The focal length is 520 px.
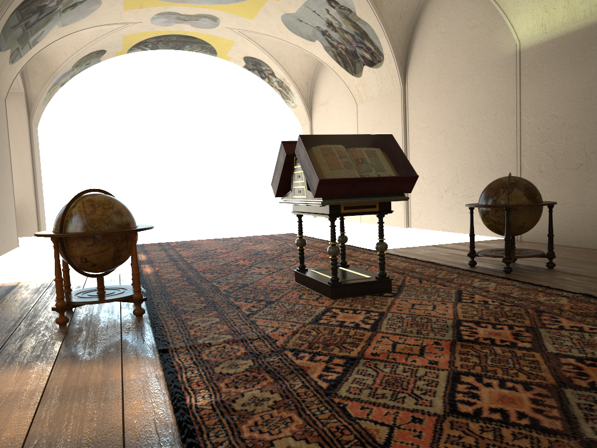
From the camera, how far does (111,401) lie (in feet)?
11.1

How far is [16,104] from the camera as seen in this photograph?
18.6m

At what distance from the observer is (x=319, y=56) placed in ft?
60.0

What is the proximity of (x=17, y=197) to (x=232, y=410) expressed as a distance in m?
18.7

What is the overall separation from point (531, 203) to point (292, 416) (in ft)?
18.8

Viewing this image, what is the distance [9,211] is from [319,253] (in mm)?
9250

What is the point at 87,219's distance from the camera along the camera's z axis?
5497mm

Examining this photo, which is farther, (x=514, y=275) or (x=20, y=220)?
(x=20, y=220)

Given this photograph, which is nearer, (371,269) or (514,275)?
(514,275)

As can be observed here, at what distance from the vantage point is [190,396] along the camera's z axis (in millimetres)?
3351

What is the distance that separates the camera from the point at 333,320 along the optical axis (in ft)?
16.8

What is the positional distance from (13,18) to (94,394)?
11877 mm

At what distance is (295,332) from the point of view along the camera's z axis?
4.72m

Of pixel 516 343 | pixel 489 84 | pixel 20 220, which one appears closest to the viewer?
pixel 516 343

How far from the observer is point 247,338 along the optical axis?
4.61 meters

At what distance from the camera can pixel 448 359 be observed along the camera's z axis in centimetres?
386

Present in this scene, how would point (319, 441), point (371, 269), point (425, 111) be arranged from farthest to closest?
point (425, 111), point (371, 269), point (319, 441)

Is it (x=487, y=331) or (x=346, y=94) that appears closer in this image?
(x=487, y=331)

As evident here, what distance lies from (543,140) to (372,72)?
7250 mm

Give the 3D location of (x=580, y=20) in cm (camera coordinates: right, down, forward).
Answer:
(516, -390, 945)

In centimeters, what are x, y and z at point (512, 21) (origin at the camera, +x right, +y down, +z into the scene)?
(448, -446, 1083)

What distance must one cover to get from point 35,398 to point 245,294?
327 centimetres

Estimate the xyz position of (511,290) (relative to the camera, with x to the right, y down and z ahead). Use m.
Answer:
(2.52, 0.67, 6.13)
